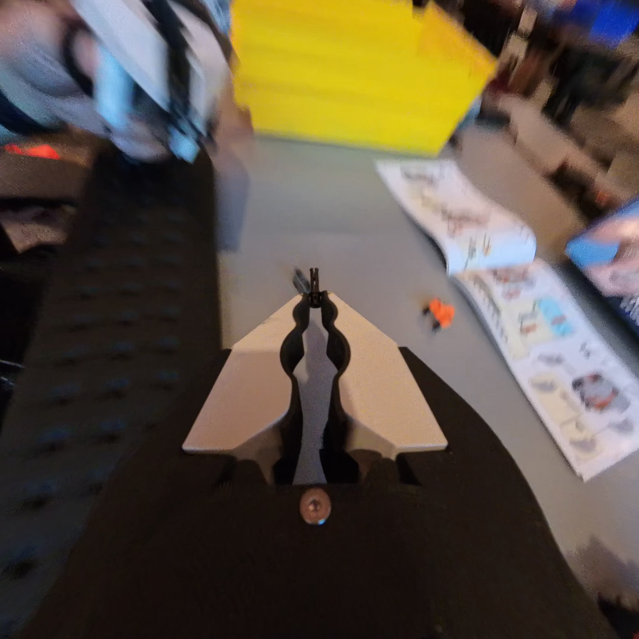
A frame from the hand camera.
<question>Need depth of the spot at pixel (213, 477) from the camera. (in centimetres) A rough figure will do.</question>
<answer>6 centimetres</answer>
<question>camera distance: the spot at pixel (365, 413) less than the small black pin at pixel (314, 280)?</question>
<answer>yep</answer>
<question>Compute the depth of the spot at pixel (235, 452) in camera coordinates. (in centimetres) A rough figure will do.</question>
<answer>6 centimetres</answer>
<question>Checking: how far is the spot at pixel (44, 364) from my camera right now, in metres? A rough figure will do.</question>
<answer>0.14 metres</answer>
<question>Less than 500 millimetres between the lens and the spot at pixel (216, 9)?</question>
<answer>nope</answer>
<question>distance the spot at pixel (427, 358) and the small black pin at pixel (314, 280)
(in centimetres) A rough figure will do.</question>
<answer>12 centimetres</answer>
